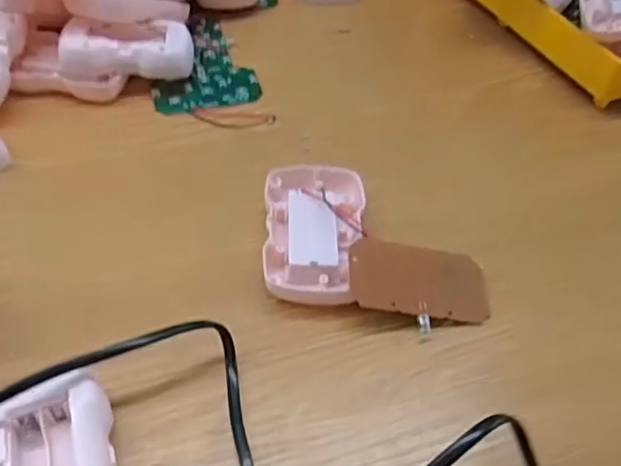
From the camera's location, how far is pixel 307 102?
0.44 metres

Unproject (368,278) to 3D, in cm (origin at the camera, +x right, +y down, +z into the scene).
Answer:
(2.8, 2.2, 31.1)

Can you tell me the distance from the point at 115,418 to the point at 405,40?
14.54 inches

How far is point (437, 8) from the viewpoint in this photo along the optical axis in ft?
1.75

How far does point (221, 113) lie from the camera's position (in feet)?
1.38

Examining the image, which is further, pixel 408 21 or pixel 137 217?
pixel 408 21

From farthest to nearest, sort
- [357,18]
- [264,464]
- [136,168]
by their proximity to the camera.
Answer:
[357,18]
[136,168]
[264,464]

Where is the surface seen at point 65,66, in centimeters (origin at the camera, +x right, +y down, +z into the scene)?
(-16.1, -10.9, 41.0)

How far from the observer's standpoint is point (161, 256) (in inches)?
13.68

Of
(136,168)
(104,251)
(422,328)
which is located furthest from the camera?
(136,168)

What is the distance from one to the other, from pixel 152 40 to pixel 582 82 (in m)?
0.30

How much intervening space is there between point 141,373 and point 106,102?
0.21 metres

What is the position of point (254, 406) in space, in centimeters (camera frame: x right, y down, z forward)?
(-2.5, 7.7, 28.1)

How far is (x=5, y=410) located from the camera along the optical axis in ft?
0.82

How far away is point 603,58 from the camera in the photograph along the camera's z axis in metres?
0.43

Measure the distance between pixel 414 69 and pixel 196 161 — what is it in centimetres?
19.6

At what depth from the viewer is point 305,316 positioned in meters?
0.32

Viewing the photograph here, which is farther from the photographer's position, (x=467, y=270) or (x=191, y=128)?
(x=191, y=128)

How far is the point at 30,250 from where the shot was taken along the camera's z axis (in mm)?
336

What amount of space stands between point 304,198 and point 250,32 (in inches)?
8.05

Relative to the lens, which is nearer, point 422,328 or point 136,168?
point 422,328

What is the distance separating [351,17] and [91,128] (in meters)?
0.24

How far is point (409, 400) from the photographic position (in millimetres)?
293
